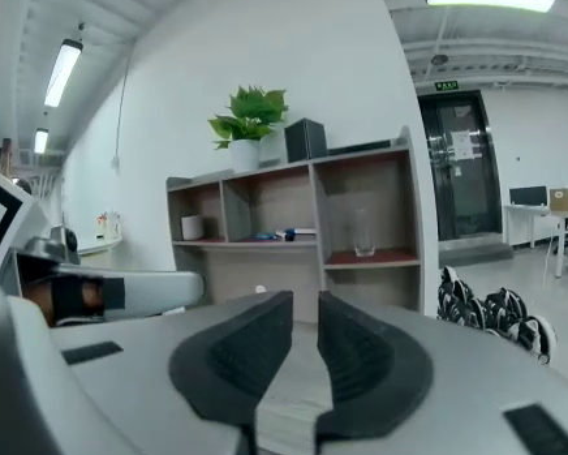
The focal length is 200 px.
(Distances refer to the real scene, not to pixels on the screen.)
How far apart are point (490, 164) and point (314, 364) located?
12.231 ft

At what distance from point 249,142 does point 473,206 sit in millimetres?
3522

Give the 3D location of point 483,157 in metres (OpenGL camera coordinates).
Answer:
(3.148, 1.004, -2.040)

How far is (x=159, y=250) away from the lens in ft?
3.556

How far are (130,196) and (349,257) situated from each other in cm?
144.3

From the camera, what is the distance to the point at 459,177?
231.0 centimetres

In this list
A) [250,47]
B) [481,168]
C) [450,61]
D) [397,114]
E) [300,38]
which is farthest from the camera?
[481,168]

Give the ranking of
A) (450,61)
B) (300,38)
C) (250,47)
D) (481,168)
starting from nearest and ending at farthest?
1. (300,38)
2. (250,47)
3. (450,61)
4. (481,168)

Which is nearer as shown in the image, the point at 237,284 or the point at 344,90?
the point at 344,90

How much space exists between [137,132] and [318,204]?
54.35 inches

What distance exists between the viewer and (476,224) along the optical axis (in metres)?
2.288

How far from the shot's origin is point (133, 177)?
116.1cm

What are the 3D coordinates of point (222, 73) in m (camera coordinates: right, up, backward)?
(-0.306, 0.688, -0.725)

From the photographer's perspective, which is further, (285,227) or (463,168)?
(463,168)

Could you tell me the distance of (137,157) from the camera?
1.118 metres

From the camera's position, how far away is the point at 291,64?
581 mm

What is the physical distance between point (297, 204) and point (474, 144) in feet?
11.430

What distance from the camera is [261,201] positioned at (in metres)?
0.722

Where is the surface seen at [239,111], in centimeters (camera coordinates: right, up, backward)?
(-14.3, 34.3, -52.4)

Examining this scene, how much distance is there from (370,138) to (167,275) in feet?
1.962

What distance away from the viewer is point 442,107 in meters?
2.192

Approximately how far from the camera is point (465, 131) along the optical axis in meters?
2.101
